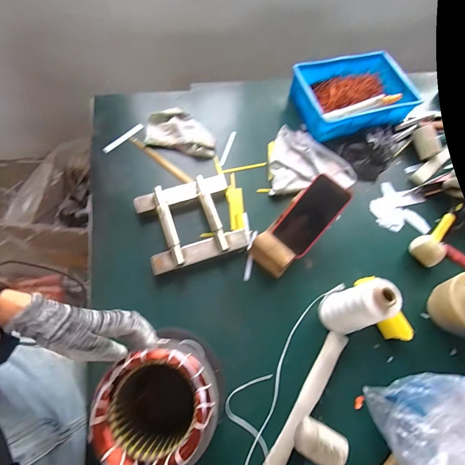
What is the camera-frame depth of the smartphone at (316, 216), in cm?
58.9
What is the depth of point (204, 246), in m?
0.592
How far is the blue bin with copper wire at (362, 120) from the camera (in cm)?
78.5
